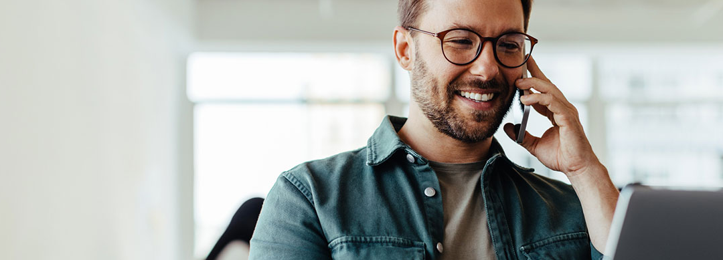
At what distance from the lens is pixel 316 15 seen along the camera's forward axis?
253 inches

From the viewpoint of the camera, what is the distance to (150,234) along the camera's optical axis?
5356 millimetres

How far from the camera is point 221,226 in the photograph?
260 inches

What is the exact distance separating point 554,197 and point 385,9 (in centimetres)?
497

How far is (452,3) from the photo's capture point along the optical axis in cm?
147

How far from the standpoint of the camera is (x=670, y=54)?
269 inches

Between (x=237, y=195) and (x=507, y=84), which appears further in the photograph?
(x=237, y=195)

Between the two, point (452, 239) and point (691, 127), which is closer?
point (452, 239)

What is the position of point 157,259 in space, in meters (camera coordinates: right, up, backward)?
(-1.31, -0.83, -5.56)

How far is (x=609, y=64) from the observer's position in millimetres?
6847

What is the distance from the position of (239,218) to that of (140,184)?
344 cm

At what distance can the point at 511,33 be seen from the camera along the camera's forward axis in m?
1.43

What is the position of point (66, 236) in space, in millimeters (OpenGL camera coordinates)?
(-1237, -446, -3618)

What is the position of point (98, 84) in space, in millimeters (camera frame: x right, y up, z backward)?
(-1280, 222, -4211)

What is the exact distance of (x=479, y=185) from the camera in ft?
4.92

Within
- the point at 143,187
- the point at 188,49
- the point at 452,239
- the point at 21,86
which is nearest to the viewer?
the point at 452,239

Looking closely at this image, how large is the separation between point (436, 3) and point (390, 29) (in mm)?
4955

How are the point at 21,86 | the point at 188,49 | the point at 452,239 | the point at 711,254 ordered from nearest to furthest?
the point at 711,254 → the point at 452,239 → the point at 21,86 → the point at 188,49

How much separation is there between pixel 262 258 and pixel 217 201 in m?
5.33

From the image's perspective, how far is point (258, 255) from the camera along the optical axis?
52.9 inches

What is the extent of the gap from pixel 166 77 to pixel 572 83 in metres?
3.12

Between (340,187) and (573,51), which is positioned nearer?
(340,187)

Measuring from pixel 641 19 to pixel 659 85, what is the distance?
61 cm
